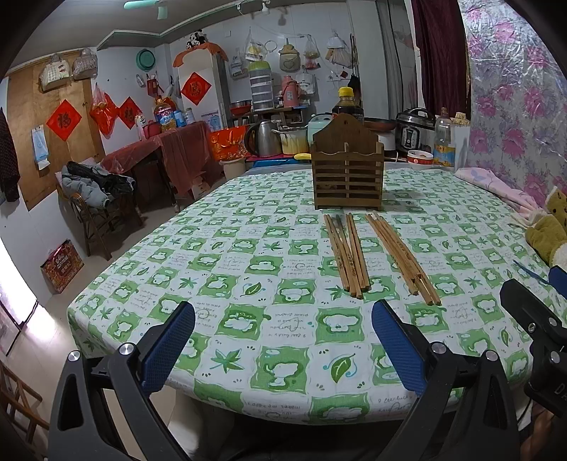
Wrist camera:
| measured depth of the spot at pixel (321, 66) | 191.4 centimetres |
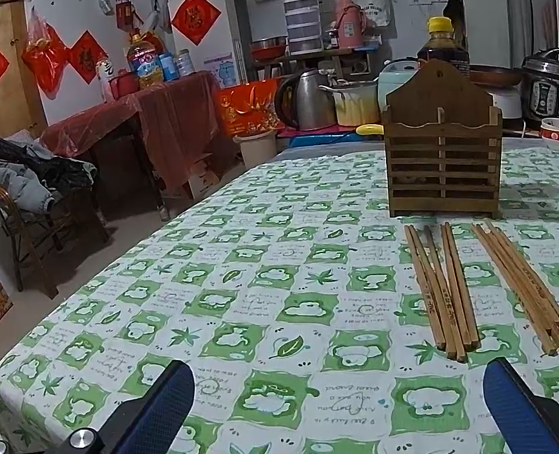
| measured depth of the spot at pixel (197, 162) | 218.8 centimetres |
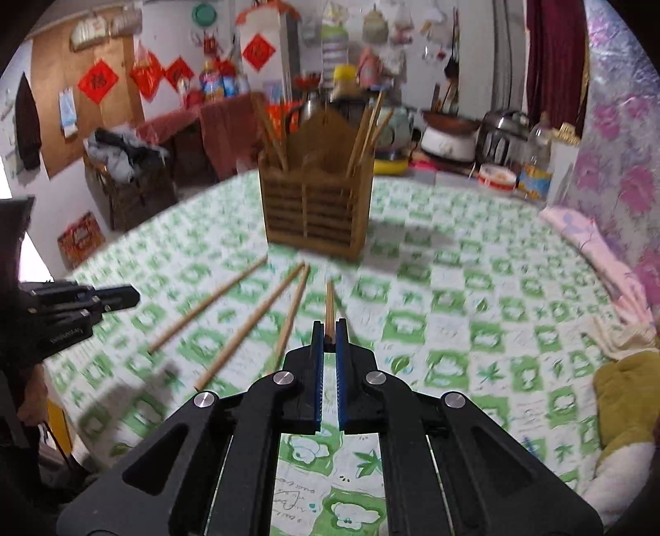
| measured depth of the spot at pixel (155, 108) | 170.3 centimetres |
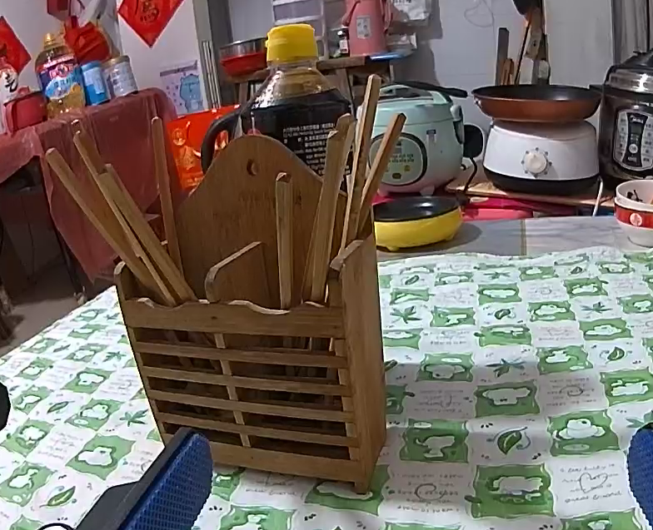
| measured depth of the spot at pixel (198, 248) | 33.0 centimetres |
